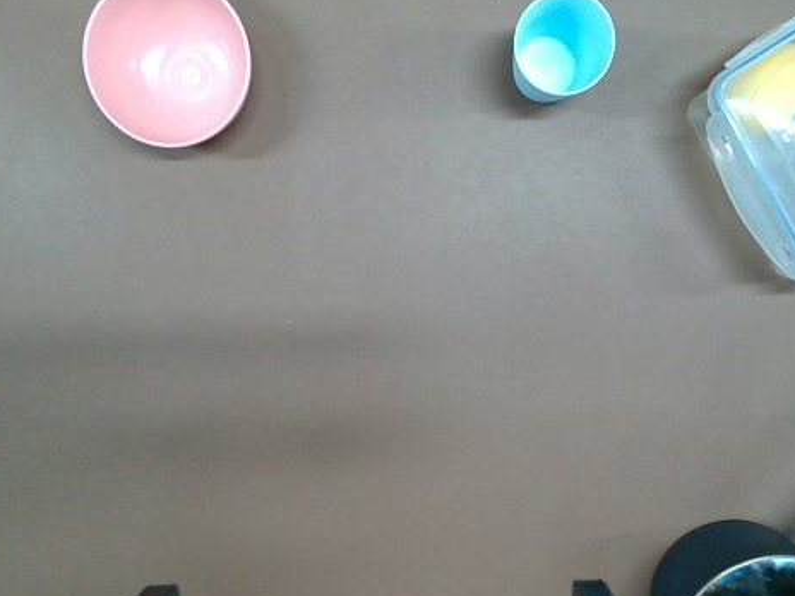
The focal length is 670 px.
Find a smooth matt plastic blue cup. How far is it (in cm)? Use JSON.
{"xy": [566, 38], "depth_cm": 56.4}
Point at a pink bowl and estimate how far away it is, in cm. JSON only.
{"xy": [167, 59], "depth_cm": 56.8}
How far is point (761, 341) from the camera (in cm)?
61.7
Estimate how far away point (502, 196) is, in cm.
59.5
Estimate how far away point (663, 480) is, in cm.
64.1
